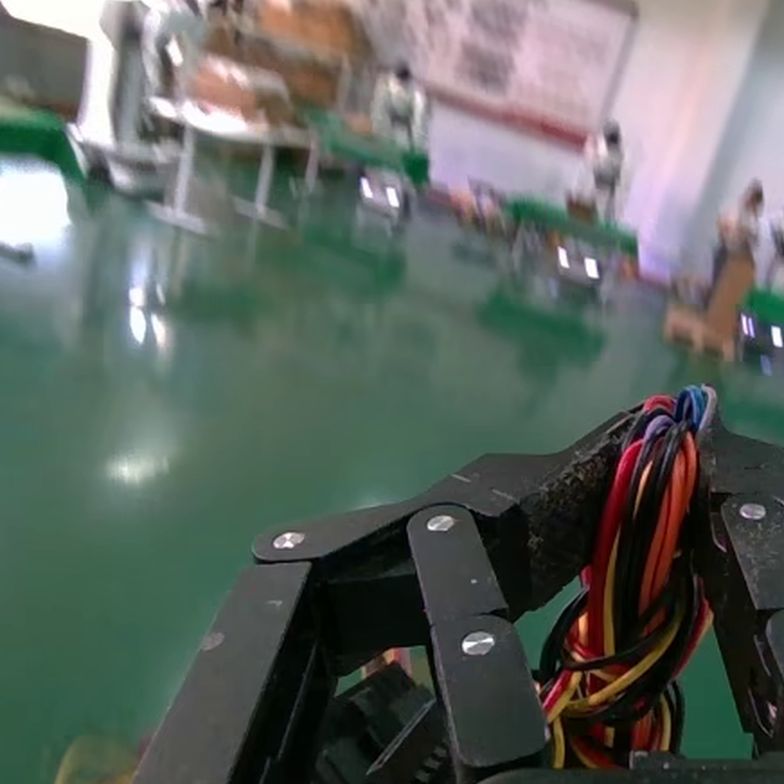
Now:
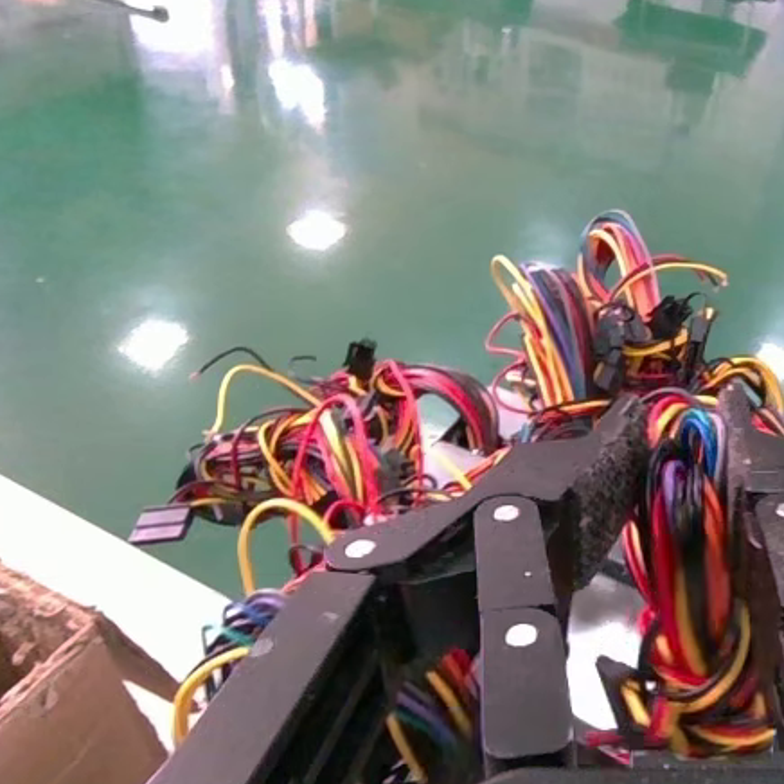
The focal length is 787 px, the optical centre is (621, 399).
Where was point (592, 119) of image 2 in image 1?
[440, 395]
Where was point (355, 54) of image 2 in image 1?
[218, 306]
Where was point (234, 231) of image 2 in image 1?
[50, 468]
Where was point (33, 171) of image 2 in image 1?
out of view
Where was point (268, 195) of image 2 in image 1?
[98, 434]
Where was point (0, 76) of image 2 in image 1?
out of view
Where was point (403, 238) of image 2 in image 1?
[231, 493]
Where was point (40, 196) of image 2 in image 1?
out of view
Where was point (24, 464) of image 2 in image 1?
out of view
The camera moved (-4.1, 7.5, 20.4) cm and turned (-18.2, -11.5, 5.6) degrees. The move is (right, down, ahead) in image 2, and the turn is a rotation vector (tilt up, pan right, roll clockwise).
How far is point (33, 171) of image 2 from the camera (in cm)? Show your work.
Same point in image 1: out of view, so can't triangulate
Estimated depth ≈ 242.7 cm
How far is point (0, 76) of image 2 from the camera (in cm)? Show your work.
Same point in image 1: out of view, so can't triangulate
Estimated depth ≈ 287.3 cm
